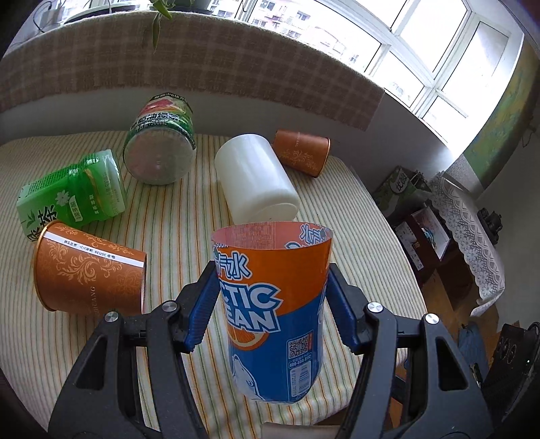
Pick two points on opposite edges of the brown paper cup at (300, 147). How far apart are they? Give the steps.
Real size ≈ 5.8 cm
Opposite edges: (295, 168), (305, 133)
Size in the image = √((305 - 295)² + (168 - 133)²) = 36 px
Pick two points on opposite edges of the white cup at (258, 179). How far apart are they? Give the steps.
Real size ≈ 6.7 cm
Opposite edges: (223, 192), (284, 171)
Size in the image = √((284 - 223)² + (192 - 171)²) = 65 px
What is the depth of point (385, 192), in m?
0.709
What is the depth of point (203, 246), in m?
0.201
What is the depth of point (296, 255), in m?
0.081
